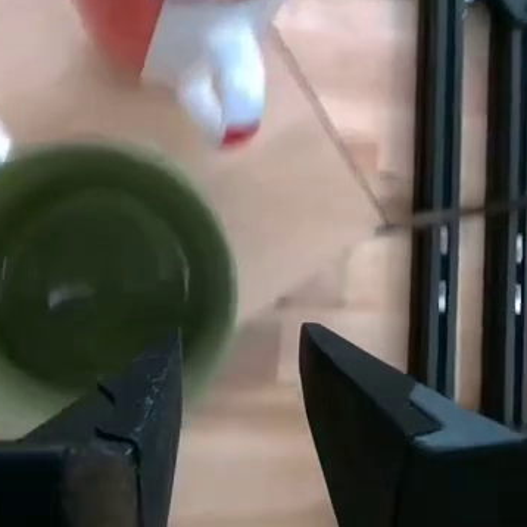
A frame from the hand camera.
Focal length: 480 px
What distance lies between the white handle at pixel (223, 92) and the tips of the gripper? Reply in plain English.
The fingertips are 3.6 inches from the white handle at pixel (223, 92).
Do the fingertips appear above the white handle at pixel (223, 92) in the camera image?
No.
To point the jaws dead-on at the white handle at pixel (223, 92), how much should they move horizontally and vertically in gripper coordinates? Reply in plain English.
The in-plane displacement from the gripper axis to the white handle at pixel (223, 92) amounts to 0.1 inches left and 2.1 inches up.
